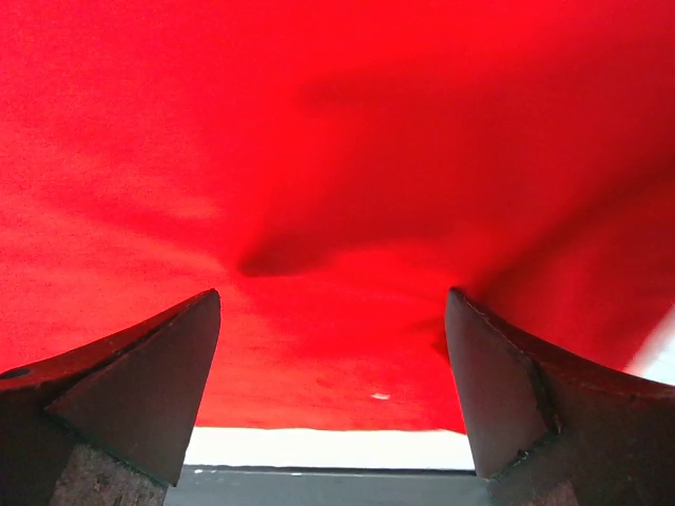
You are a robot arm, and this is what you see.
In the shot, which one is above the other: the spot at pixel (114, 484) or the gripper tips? the gripper tips
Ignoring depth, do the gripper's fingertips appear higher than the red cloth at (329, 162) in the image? no
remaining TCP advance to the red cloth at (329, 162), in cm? 1.4
